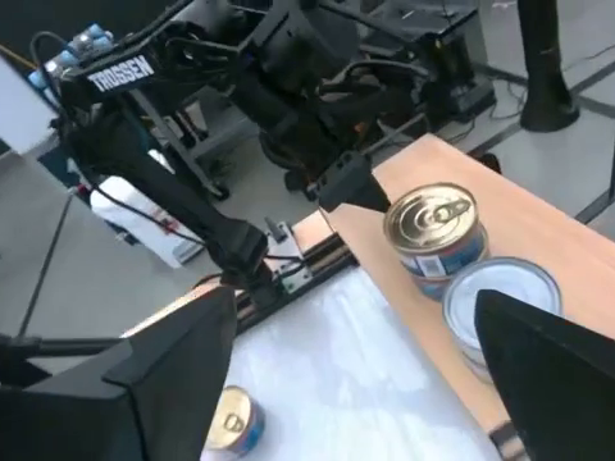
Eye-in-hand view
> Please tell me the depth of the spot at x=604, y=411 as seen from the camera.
63 mm.
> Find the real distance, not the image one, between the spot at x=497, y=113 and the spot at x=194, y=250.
1922 mm.
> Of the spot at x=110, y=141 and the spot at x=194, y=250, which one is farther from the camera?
The spot at x=194, y=250.
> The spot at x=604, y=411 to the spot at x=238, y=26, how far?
403 mm.
